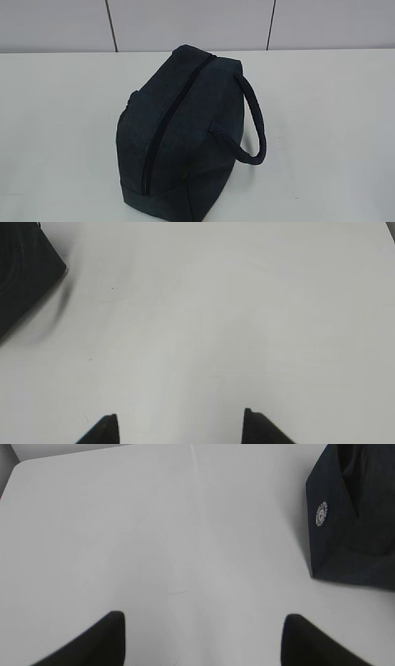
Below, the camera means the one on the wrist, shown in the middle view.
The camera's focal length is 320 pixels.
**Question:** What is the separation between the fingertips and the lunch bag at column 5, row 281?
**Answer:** approx. 34.6 centimeters

